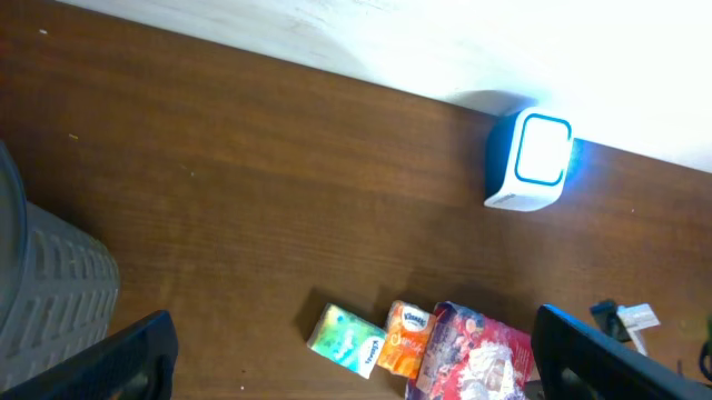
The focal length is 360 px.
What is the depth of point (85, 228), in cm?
37.5
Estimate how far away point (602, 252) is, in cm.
55.0
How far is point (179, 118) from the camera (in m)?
0.423
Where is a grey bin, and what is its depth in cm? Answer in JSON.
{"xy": [58, 266], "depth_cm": 22.1}
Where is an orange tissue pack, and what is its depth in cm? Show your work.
Position in the image: (412, 322)
Edge pixels: (393, 373), (415, 307)
Apparent size = √((415 - 393)² + (373 - 307)²) = 70 px
True size ≈ 7.8 cm
Distance = focal length × true size / apparent size = 360 × 7.8 / 70 = 40.1 cm
